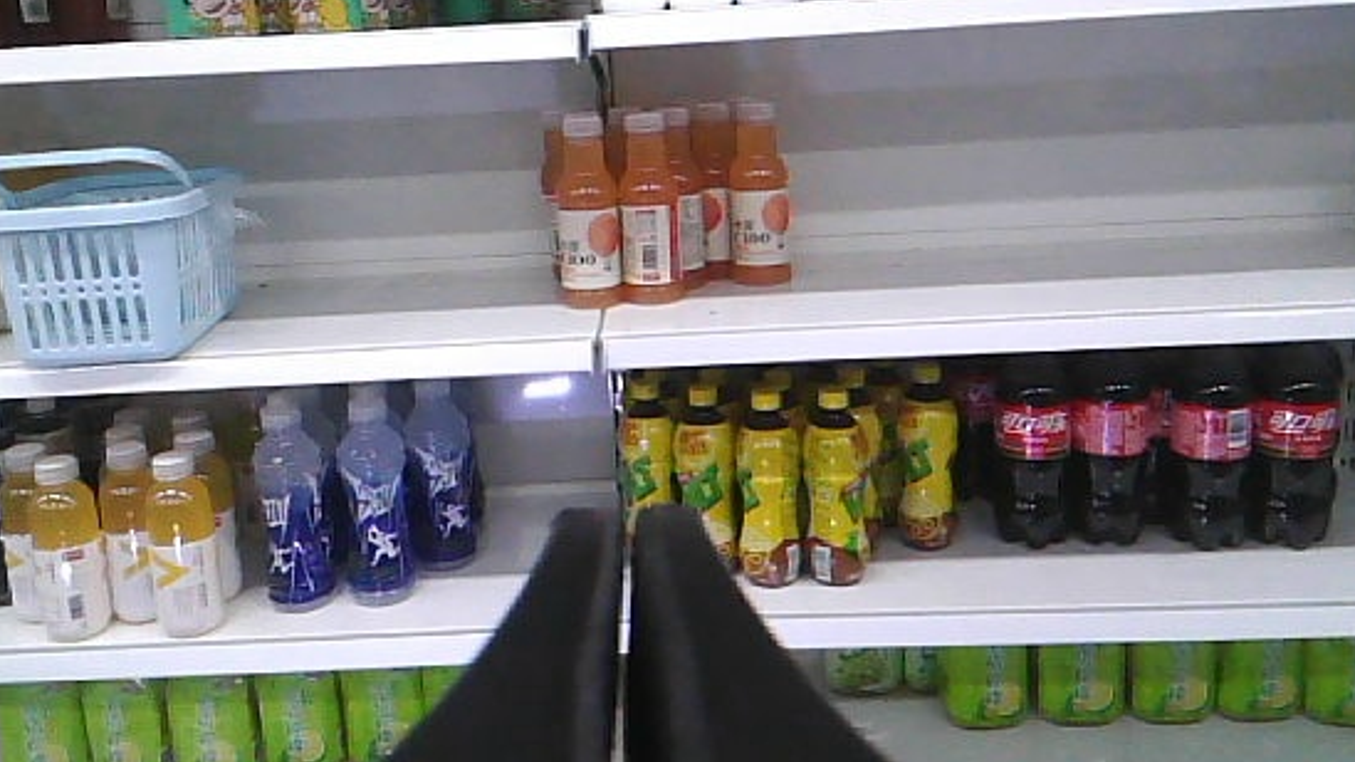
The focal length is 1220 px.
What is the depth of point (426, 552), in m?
1.363
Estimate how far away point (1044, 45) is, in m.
1.409
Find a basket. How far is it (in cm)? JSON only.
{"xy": [117, 261], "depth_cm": 112.0}
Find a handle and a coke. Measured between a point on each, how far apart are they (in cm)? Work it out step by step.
Handle: at (82, 157), depth ≈ 109.5 cm
Coke: at (1034, 392), depth ≈ 130.3 cm
Offset across the image ≈ 94.5 cm
Depth offset = 130.3 - 109.5 = 20.8 cm
Total distance = √(offset across the image² + depth offset²) = √(94.5² + 20.8²) = 96.8 cm
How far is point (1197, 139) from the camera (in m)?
1.420
